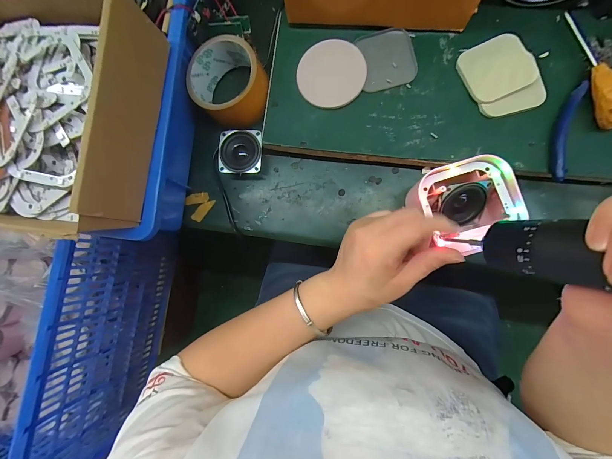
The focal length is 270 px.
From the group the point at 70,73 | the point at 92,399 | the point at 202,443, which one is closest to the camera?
the point at 202,443

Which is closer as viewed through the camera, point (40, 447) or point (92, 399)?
point (40, 447)

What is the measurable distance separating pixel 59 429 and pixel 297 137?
76.9 cm

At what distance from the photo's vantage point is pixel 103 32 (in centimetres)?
22.1

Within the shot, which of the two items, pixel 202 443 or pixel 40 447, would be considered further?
pixel 40 447

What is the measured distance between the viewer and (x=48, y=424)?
1.786 ft

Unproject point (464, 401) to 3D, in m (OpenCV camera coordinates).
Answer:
(0.124, 0.135, 0.215)

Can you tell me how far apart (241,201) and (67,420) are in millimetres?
663

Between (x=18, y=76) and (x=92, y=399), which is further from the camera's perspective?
(x=92, y=399)

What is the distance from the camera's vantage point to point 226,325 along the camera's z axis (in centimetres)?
32.8

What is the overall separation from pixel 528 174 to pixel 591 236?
0.703 feet

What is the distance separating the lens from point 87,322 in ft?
2.15

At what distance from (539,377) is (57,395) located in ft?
2.63

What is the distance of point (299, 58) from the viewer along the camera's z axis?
1.045ft

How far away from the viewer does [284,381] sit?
237mm

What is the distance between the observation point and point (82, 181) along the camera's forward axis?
21.4 centimetres

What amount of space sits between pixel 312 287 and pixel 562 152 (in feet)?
0.95

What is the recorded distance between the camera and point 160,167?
0.28 m

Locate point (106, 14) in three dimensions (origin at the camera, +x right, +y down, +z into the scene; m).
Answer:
(-0.161, -0.175, 0.222)

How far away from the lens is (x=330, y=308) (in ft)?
0.92

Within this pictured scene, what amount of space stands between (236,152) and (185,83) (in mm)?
94

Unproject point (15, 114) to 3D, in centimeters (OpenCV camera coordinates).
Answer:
(-26.3, -10.4, 24.8)

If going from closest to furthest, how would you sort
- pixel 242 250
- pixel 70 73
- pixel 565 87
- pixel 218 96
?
pixel 70 73 → pixel 565 87 → pixel 218 96 → pixel 242 250
